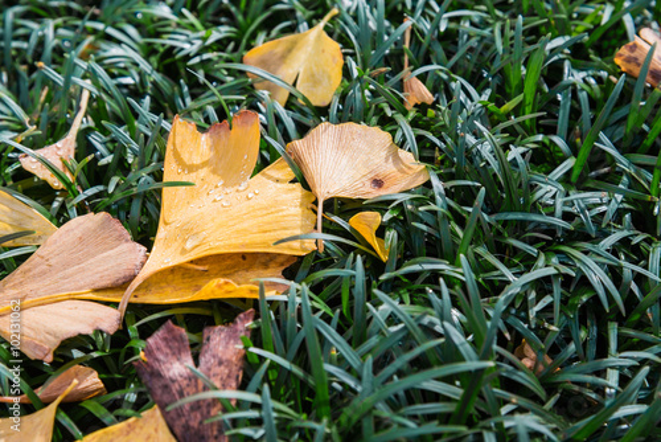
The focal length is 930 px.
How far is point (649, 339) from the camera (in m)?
0.297
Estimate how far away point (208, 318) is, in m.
0.313
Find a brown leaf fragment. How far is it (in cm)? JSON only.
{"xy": [57, 150], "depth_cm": 34.6}
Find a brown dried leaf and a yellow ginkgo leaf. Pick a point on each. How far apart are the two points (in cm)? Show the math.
Brown dried leaf: at (353, 163), depth ≈ 31.7 cm
Yellow ginkgo leaf: at (225, 204), depth ≈ 30.8 cm
Offset in the image plane ≈ 4.5 cm
Depth offset = 31.7 − 30.8 = 0.9 cm
Total distance = √(offset in the image plane² + depth offset²) = √(4.5² + 0.9²) = 4.6 cm
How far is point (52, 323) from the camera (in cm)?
29.0
